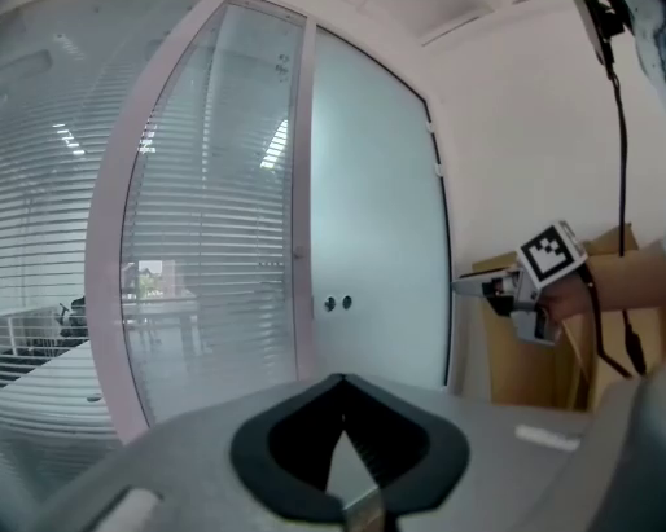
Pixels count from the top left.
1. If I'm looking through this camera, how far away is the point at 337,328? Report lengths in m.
That's 0.555 metres.
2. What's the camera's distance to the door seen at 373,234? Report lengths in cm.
66.6 centimetres from the camera.
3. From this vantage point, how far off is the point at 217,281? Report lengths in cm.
37.8 centimetres from the camera.
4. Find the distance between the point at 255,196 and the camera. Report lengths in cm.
Somewhere near 43.5 centimetres.
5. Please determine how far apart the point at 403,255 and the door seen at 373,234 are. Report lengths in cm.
About 17.8 centimetres, straight-line.
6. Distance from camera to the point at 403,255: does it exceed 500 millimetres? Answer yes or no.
Yes
